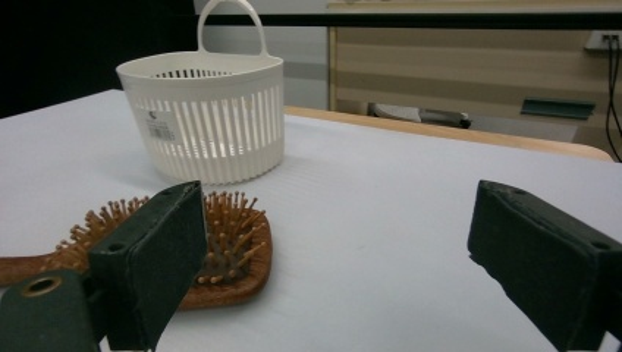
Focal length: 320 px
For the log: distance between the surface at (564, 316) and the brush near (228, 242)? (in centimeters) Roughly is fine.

Estimated: 16 cm.

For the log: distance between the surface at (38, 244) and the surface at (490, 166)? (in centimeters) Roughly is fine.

Estimated: 39 cm.

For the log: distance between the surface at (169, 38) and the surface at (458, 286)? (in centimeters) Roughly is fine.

Estimated: 160 cm.

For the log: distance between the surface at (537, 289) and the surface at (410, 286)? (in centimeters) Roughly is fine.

Estimated: 12 cm.

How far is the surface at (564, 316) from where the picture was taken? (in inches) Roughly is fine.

Its depth is about 3 in.

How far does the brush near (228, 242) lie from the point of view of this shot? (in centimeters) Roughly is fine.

Depth: 19 cm.

